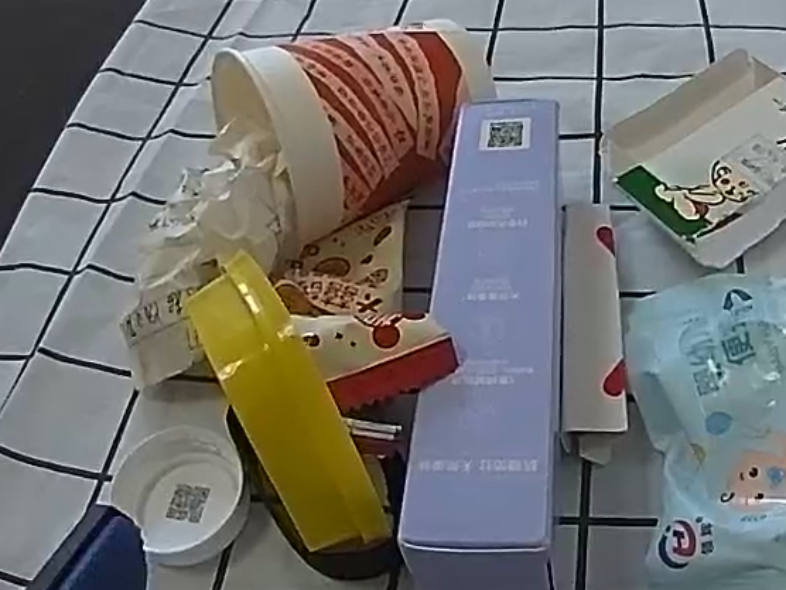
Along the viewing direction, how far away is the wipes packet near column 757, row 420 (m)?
0.203 m
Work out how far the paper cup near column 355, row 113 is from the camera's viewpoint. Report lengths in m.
0.257 m
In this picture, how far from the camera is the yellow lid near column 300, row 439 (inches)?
6.8 in
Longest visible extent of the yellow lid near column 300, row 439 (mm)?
68 mm
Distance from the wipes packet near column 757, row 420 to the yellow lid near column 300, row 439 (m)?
0.108 m
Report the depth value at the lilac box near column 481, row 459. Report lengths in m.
0.185 m
